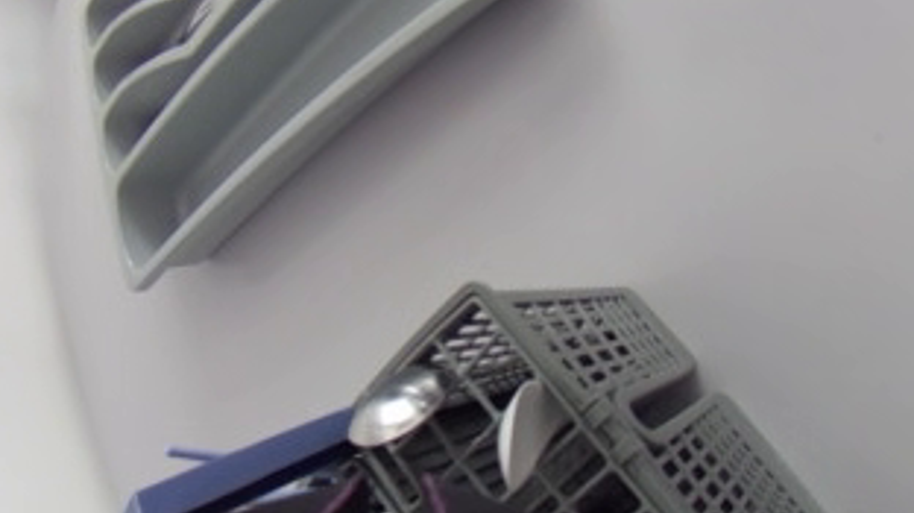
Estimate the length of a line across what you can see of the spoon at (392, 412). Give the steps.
Physical span ≈ 2.9 cm
Opposite edges: (352, 443), (437, 380)
Apparent span = √((437 − 352)² + (443 − 380)²) = 106 px
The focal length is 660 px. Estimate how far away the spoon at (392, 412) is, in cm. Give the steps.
Distance from the camera = focal length × physical span ÷ apparent span = 660 × 2.9 ÷ 106 = 18.1 cm
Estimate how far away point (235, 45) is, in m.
0.362
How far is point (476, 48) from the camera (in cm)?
31.8
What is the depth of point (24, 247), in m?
0.691
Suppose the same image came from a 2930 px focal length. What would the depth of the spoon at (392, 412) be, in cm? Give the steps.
Distance from the camera = focal length × physical span ÷ apparent span = 2930 × 2.9 ÷ 106 = 80.2 cm
